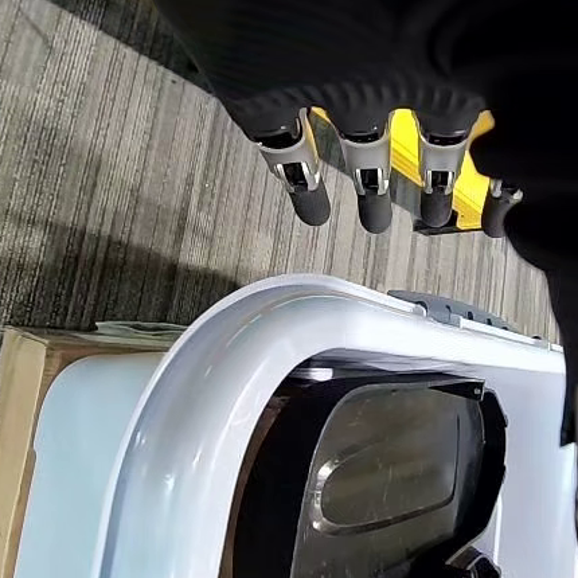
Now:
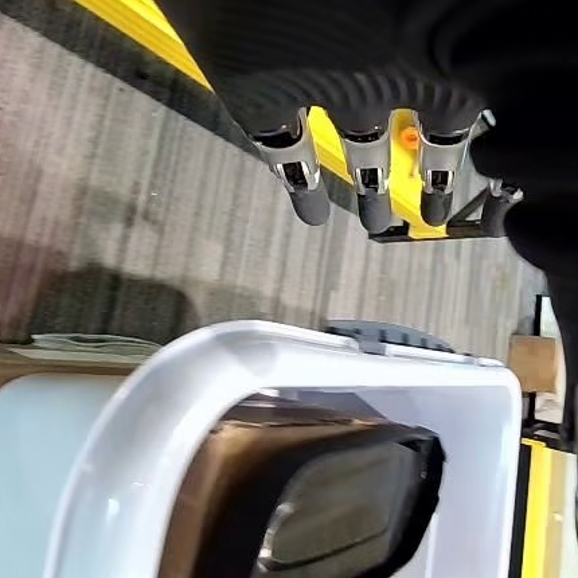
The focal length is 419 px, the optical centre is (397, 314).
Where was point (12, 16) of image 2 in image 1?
[70, 11]
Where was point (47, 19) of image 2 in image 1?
[103, 13]
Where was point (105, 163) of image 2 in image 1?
[160, 154]
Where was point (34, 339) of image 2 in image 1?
[97, 326]
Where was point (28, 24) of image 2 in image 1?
[86, 18]
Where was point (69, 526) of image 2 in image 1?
[124, 496]
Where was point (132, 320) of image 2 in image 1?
[189, 310]
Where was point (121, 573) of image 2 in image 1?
[182, 553]
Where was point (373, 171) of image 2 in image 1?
on the gripper
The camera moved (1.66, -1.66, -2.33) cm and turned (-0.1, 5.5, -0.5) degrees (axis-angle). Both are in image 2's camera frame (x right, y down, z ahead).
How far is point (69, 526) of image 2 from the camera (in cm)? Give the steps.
In image 1: (124, 496)
Lens distortion: small
Corrected for the turn = (124, 496) rotated by (0.1, -5.5, 0.5) degrees = (61, 505)
Parallax in y = 505 − 526 = -21 px
Pixels from centre = 505 − 314 = 191 px
Depth = (focal length × move down − pixels from centre × move ahead) ÷ parallax = (419 × (-1.66) − 191 × (-2.33)) ÷ (-21) = (-695.54 − (-445.03)) ÷ (-21) = -250.51 ÷ (-21) = 11.9 cm
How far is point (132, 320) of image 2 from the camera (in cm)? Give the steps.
In image 1: (189, 310)
Lens distortion: small
Corrected for the turn = (189, 310) rotated by (0.1, -5.5, 0.5) degrees = (136, 307)
Parallax in y = 307 − 320 = -13 px
Pixels from centre = 307 − 314 = -7 px
Depth = (focal length × move down − pixels from centre × move ahead) ÷ parallax = (419 × (-1.66) − (-7) × (-2.33)) ÷ (-13) = (-695.54 − 16.31) ÷ (-13) = -711.85 ÷ (-13) = 54.8 cm
